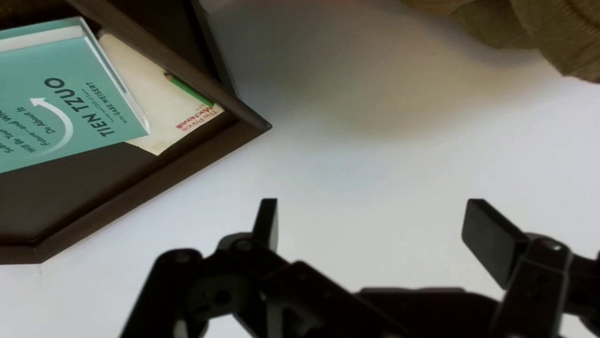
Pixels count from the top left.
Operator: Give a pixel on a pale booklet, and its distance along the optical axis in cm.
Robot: (158, 94), 39.6 cm
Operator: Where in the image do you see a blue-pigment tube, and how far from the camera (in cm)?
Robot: Not in this picture
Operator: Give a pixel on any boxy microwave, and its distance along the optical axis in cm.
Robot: Not in frame
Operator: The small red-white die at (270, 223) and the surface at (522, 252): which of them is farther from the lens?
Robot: Small red-white die not visible
